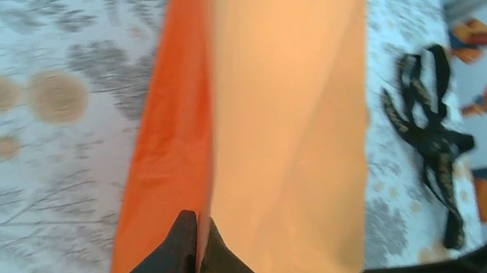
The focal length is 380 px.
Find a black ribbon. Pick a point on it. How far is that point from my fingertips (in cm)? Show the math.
Where the fingertips would meet: at (196, 221), depth ≈ 14.9 cm
Black ribbon: at (440, 144), depth ≈ 51.6 cm
Forward = object depth − fingertip depth = 51.6 − 14.9 = 36.7 cm
Right of the fingertips ≈ 34.0 cm
Down from the fingertips ≈ -5.9 cm
Straight-line distance = √(forward² + right² + down²) = √(36.7² + 34.0² + (-5.9)²) = 50.4 cm
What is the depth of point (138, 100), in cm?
30.9
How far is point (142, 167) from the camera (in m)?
0.296
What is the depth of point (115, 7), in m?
0.314
